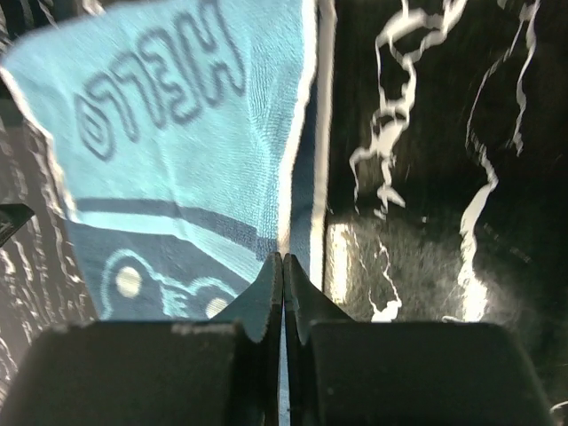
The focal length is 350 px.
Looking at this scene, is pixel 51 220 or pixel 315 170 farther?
pixel 51 220

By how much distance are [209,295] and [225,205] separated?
0.080 metres

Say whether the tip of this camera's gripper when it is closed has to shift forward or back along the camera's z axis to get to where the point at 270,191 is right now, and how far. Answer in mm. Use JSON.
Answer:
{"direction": "forward", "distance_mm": 34}

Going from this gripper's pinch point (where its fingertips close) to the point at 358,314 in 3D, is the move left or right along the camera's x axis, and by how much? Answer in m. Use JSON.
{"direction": "right", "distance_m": 0.042}

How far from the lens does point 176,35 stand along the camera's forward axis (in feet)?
0.610

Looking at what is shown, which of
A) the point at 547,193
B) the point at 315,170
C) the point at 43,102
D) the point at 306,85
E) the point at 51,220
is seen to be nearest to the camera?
the point at 547,193

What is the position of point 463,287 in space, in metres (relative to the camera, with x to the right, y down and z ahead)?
(0.082, 0.033, 0.160)

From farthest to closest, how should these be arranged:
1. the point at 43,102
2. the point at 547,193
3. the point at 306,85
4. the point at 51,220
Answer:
the point at 51,220
the point at 43,102
the point at 306,85
the point at 547,193

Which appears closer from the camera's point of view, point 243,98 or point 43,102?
point 243,98

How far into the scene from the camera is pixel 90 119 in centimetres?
25.2

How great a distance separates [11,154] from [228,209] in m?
0.279

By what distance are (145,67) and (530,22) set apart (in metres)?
0.190

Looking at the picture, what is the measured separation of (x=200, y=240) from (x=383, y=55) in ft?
0.527

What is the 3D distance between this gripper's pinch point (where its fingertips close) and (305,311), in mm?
65

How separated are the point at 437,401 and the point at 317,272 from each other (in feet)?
0.553

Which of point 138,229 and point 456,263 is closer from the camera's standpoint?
point 456,263

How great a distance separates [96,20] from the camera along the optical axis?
21.1 centimetres

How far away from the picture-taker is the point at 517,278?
14.7 centimetres

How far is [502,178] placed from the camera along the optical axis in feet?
0.454

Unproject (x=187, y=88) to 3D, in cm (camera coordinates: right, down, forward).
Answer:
(-5.7, -7.3, 19.6)

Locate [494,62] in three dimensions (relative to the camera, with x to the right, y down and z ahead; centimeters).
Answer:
(7.7, -5.7, 12.8)

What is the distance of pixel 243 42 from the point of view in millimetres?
167

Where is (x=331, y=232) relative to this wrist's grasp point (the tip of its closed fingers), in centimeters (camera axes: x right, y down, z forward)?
(2.5, -1.1, 3.7)

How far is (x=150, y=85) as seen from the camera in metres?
0.210

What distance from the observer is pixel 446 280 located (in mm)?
163

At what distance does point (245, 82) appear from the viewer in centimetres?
17.4

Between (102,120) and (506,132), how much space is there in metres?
0.247
